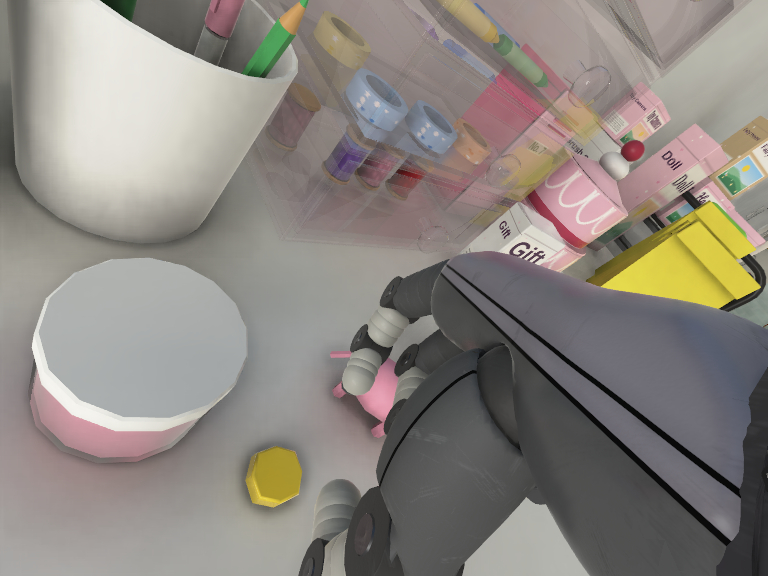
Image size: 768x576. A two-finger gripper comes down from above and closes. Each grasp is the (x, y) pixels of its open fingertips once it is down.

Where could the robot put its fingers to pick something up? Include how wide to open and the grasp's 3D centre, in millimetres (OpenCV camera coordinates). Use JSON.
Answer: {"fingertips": [[260, 528], [277, 436]], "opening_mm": 41, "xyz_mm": [-54, 91, 186]}

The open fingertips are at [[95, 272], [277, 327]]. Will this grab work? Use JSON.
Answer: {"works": false, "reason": "slips"}

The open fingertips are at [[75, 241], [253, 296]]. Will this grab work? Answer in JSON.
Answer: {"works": false, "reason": "misses"}

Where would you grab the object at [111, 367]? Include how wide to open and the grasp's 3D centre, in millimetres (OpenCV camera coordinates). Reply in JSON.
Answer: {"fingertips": [[6, 326], [240, 399]], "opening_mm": 90, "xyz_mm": [-103, 33, 164]}

